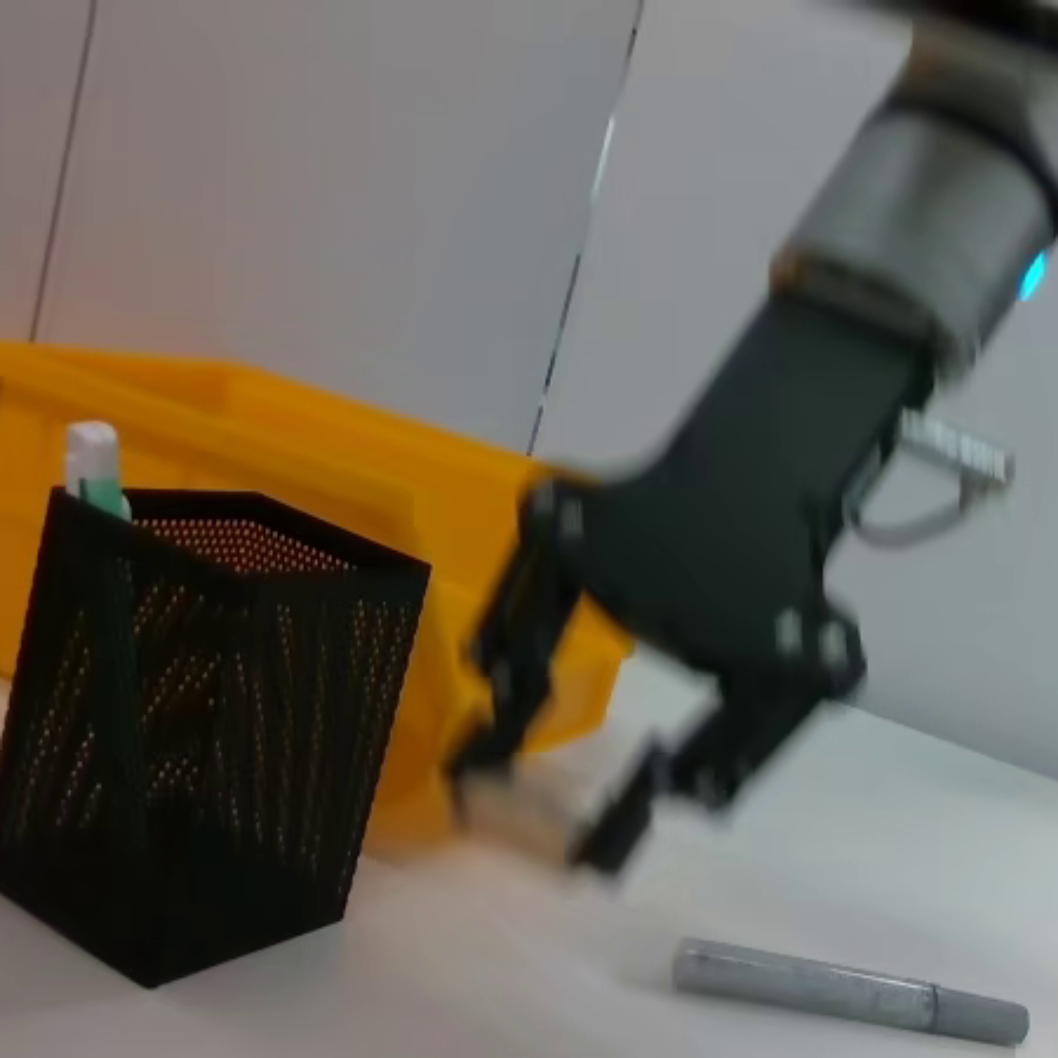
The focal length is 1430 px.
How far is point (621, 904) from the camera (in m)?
0.481
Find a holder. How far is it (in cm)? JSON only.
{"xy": [186, 753], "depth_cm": 34.9}
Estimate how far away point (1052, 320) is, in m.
0.812
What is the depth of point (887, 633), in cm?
85.4
